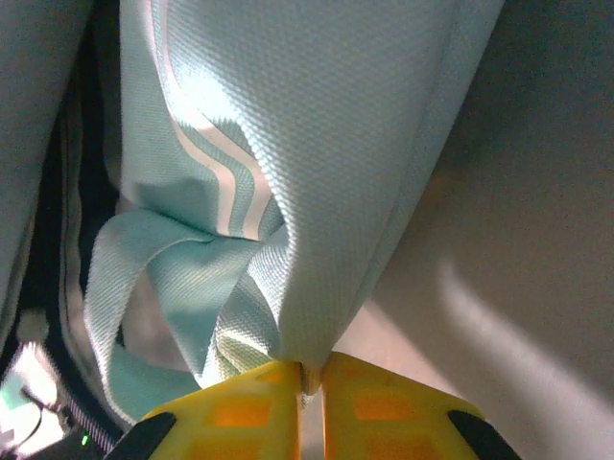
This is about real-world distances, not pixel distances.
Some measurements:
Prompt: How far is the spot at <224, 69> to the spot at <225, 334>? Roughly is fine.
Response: 69 millimeters

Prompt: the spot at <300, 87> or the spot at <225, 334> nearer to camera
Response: The spot at <300, 87>

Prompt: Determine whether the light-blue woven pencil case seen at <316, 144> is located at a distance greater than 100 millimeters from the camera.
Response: No

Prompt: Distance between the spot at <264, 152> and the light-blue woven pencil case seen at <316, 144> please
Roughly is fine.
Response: 11 millimeters

